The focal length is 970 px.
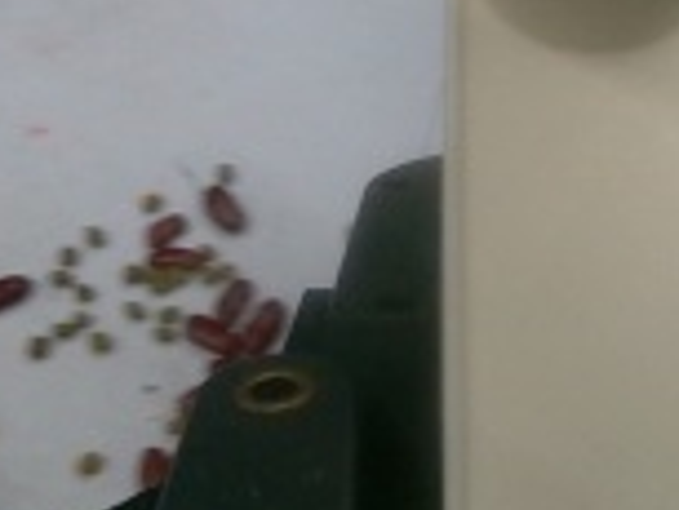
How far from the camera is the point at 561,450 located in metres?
0.073

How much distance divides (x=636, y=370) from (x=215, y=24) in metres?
0.262

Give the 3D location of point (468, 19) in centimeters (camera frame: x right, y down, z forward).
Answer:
(1.3, -2.3, 9.4)

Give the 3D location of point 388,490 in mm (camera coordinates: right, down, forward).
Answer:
(4, 19, 80)

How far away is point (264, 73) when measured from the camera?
0.989 ft

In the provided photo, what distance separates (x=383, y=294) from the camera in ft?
0.282

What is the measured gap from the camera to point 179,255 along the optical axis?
258 mm

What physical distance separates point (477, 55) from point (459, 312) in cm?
2.7

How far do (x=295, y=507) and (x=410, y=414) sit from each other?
0.020m

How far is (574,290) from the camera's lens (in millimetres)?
79

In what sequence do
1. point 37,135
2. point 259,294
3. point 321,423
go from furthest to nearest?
point 37,135 > point 259,294 > point 321,423

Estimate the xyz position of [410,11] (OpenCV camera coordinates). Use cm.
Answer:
(2.4, -8.1, 31.7)

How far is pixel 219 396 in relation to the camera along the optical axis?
0.247 ft

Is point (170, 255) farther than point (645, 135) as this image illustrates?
Yes

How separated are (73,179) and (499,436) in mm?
223

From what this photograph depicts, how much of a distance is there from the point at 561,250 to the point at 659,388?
0.048 ft

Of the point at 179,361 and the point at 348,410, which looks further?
the point at 179,361

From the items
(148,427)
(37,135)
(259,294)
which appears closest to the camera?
(148,427)

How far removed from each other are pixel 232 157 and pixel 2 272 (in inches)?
2.63

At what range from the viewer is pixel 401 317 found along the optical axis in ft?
0.272

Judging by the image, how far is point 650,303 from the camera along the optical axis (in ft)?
0.255

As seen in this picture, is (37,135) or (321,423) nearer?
(321,423)

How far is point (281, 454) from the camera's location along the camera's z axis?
0.068 meters
